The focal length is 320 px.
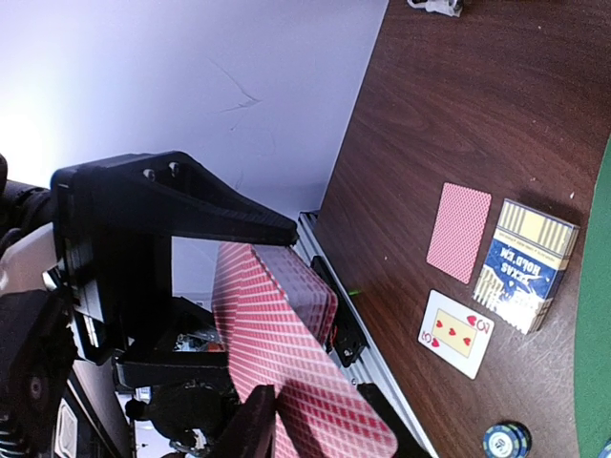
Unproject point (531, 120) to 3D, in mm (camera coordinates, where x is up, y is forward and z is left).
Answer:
(90, 221, -187)

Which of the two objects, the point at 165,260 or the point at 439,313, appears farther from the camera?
the point at 439,313

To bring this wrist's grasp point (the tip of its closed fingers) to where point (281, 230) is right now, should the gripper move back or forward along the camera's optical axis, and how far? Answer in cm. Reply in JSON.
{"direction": "forward", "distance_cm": 3.0}

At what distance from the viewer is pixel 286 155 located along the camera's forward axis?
0.58 m

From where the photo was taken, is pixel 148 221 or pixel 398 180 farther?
pixel 398 180

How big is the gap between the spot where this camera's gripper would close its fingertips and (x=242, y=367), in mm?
40

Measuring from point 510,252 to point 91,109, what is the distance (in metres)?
0.59

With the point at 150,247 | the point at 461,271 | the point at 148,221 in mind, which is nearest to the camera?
the point at 148,221

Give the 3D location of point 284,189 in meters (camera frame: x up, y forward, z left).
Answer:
(0.071, 0.618, 0.048)

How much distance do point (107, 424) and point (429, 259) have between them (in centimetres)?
544.2

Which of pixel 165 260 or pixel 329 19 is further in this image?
pixel 329 19

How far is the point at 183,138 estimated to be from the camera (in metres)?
0.50

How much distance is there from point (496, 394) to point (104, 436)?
18.455 feet

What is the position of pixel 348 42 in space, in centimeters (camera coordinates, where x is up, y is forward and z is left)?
(30.5, 47.6, -6.4)

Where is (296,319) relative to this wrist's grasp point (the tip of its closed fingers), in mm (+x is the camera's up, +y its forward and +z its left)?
(30, -7, 5)

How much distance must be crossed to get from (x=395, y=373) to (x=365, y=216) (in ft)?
0.71

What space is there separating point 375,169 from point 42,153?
0.56 m

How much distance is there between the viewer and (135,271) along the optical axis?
14.3cm

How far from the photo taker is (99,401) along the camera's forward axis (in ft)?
11.13

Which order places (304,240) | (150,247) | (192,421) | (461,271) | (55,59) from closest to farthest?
(150,247)
(461,271)
(55,59)
(304,240)
(192,421)

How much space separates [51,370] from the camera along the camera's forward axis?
0.08 m

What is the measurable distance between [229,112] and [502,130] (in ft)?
1.34

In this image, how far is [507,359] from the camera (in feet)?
0.75

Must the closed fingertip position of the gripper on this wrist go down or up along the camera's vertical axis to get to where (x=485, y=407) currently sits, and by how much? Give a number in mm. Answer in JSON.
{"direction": "down", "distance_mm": 115}

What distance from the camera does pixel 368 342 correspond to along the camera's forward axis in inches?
16.70

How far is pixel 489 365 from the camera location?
0.809 feet

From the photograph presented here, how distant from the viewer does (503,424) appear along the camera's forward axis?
8.56 inches
